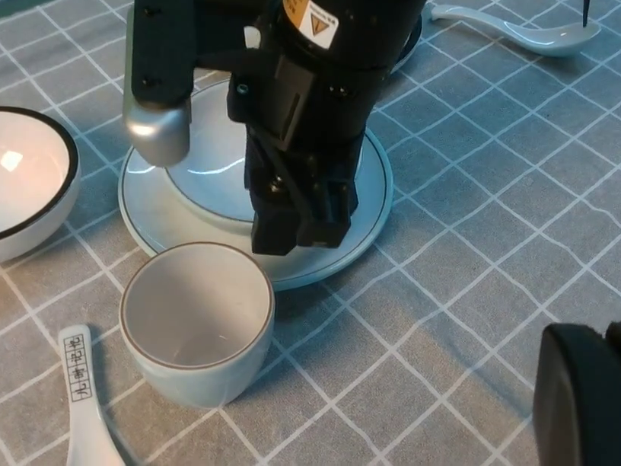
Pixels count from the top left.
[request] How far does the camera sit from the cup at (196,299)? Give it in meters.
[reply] 0.359 m
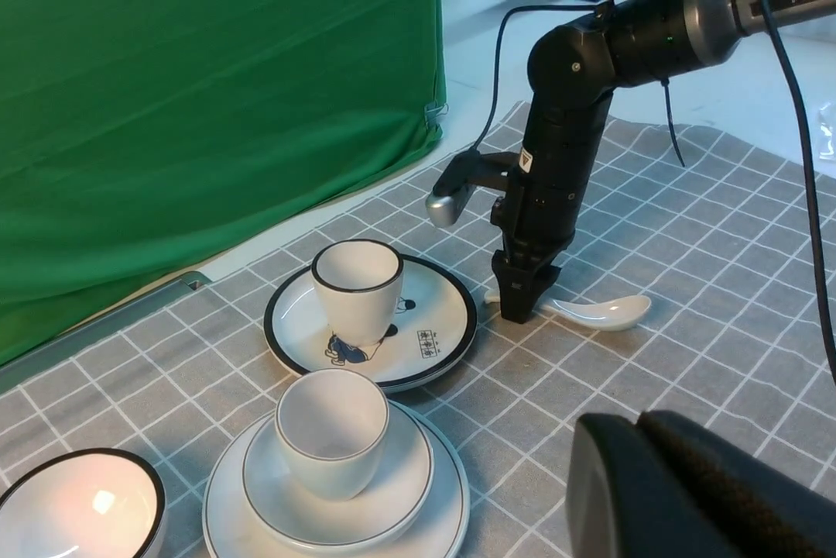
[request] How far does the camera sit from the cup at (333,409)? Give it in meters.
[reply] 0.468 m
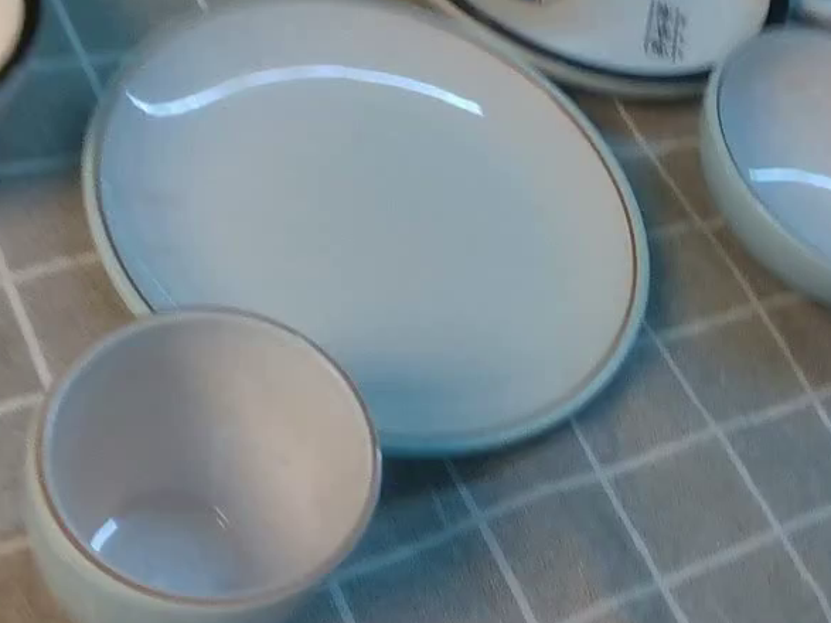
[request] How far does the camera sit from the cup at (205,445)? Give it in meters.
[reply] 0.320 m
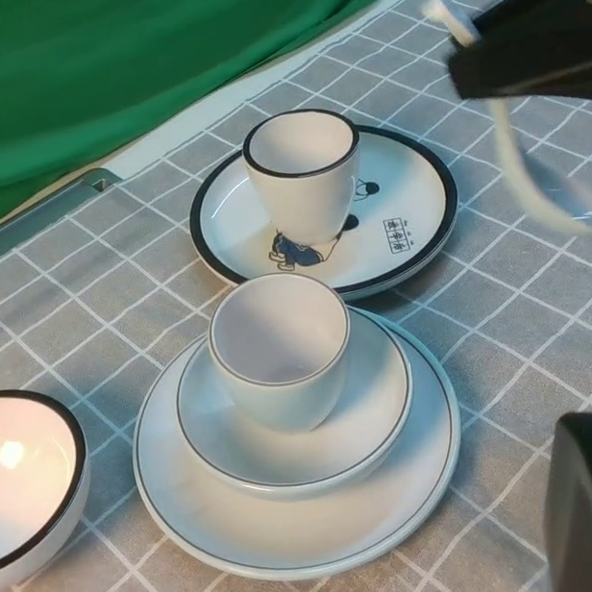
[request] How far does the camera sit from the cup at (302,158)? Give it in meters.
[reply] 0.575 m
